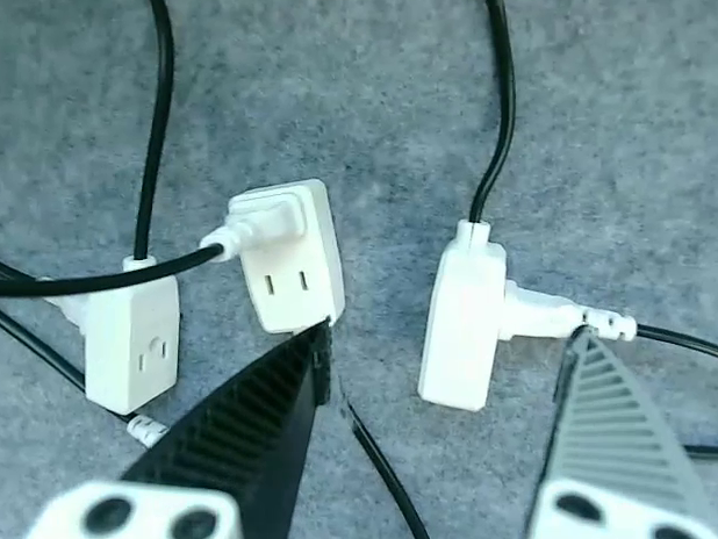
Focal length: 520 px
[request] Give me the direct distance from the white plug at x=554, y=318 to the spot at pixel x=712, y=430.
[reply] 7.3 cm
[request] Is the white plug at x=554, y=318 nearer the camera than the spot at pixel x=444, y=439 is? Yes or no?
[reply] Yes.
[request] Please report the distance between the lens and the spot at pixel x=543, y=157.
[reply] Roughly 16.3 cm.
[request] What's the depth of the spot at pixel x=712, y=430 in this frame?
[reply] About 17.3 cm from the camera.
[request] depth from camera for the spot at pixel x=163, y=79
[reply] Around 17.5 cm.
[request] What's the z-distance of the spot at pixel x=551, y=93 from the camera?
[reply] About 15.9 cm from the camera.
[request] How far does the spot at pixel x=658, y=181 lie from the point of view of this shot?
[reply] The camera is 15.9 cm from the spot at pixel x=658, y=181.
